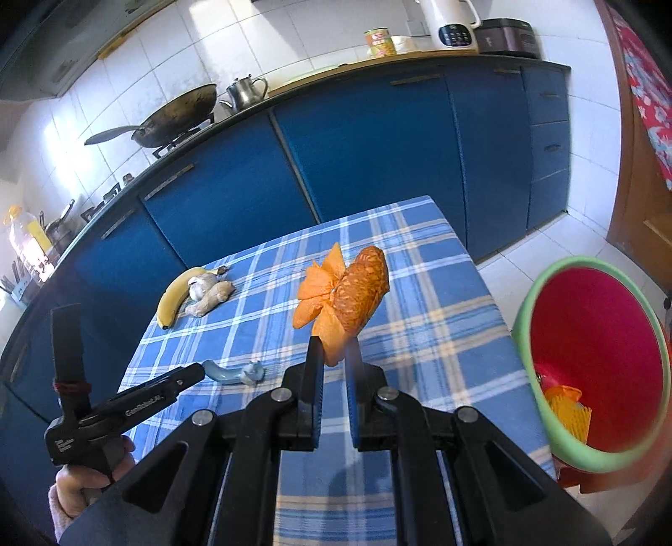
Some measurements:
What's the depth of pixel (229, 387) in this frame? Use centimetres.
24.6 centimetres
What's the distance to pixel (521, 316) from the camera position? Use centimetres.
20.2 centimetres
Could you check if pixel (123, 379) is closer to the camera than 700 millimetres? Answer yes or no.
yes
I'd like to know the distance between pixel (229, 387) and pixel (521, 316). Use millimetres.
311 millimetres
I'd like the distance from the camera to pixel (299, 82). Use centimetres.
45.4 centimetres
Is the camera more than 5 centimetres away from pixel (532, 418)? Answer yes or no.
yes
